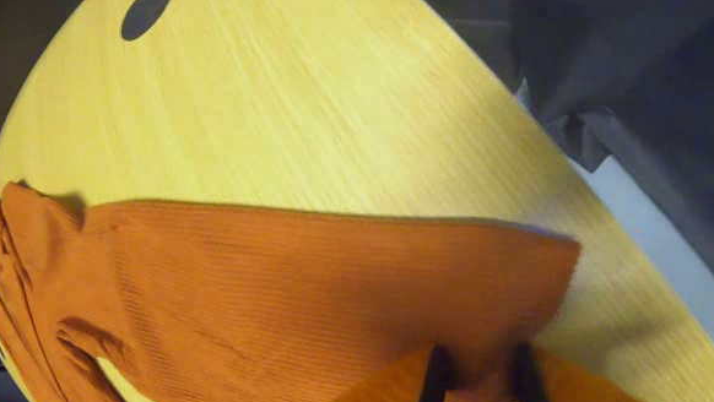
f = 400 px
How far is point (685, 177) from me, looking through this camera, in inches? roughly 18.4 in
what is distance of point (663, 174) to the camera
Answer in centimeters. roughly 49.9 cm
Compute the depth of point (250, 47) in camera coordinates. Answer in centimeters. roughly 18.0 cm
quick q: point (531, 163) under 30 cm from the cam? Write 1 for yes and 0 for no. 1
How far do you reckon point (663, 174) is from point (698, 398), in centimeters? roughly 56.2 cm
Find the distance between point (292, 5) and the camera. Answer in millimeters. roughly 174 mm
